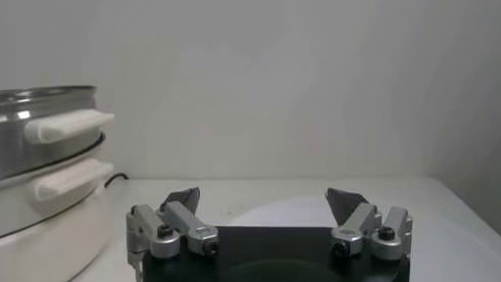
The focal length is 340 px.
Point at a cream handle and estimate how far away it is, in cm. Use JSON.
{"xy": [51, 129], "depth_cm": 32.5}
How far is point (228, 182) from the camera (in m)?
0.681
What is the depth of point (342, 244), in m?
0.144
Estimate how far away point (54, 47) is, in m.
0.708
